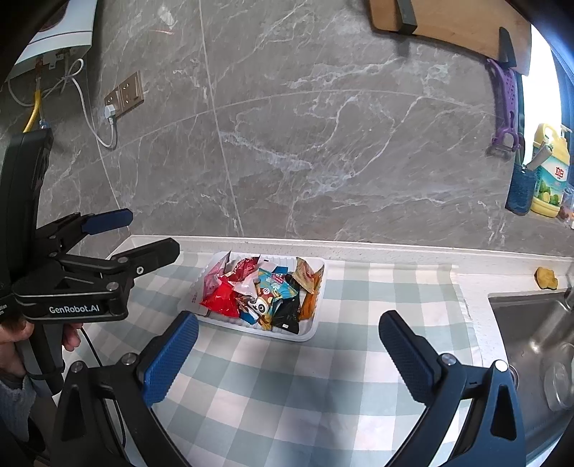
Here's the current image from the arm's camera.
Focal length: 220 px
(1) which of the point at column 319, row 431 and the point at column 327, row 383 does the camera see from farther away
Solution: the point at column 327, row 383
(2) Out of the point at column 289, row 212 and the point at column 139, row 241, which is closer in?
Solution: the point at column 289, row 212
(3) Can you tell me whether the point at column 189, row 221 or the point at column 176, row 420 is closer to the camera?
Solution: the point at column 176, row 420
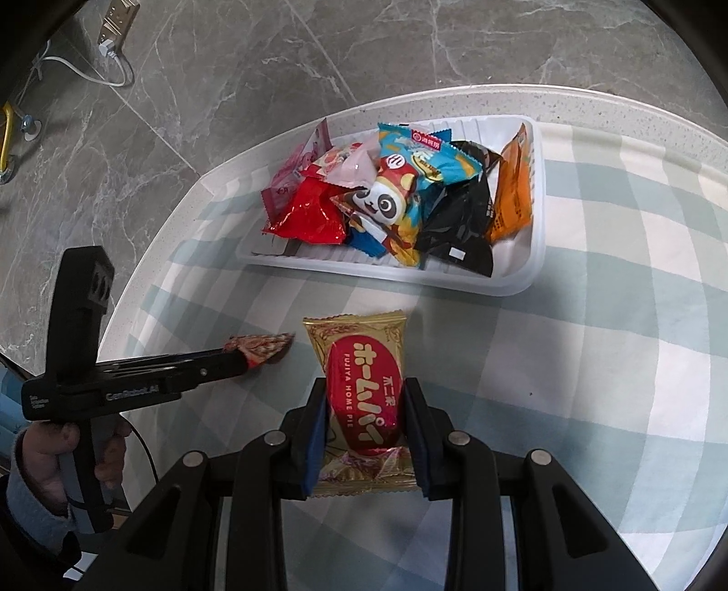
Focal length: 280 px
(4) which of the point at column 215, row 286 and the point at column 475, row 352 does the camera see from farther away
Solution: the point at column 215, row 286
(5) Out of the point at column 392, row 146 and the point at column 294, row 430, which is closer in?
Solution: the point at column 294, row 430
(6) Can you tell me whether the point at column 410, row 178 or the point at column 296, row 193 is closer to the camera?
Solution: the point at column 410, row 178
